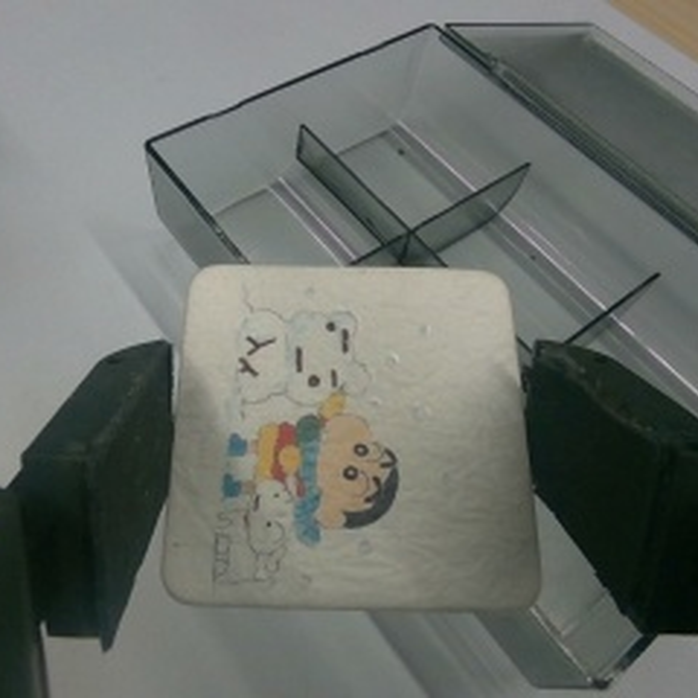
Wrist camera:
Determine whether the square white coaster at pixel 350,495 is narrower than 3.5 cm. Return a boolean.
false
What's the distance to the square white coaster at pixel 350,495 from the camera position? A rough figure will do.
The square white coaster at pixel 350,495 appears at a camera distance of 9 cm.
